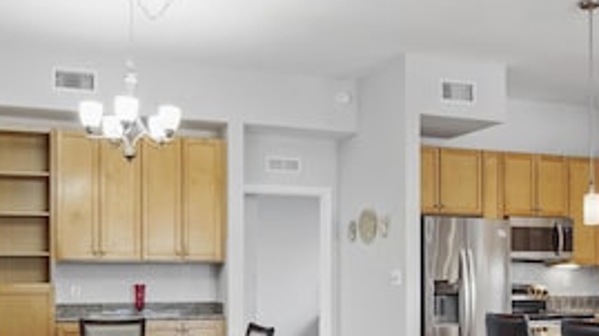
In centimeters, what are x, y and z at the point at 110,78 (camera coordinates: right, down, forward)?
(-154, -71, 564)

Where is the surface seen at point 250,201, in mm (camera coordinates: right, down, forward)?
(-501, 348, 6915)

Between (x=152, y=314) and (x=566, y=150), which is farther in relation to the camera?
(x=566, y=150)

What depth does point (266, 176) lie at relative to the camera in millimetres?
6438

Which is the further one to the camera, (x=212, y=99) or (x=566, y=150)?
(x=566, y=150)

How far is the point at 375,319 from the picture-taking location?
5889 mm

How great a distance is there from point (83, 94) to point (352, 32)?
2.18 meters

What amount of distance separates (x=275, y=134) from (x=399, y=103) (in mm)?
1275

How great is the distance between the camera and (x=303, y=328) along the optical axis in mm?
9592

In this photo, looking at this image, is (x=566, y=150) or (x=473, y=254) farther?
(x=566, y=150)

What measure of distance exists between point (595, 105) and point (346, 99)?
2.83 meters

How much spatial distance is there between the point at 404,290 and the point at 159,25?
2753mm

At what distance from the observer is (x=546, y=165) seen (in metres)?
6.69

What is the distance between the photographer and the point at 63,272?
18.8ft

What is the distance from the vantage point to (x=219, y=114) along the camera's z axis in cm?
597

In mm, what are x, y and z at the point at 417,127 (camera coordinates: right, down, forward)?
(940, -304, 5712)

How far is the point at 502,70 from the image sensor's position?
610 cm

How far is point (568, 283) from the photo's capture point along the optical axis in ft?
23.2

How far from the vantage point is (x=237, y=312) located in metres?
5.80

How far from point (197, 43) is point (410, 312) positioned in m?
2.68

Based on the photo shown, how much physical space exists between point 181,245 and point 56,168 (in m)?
1.19
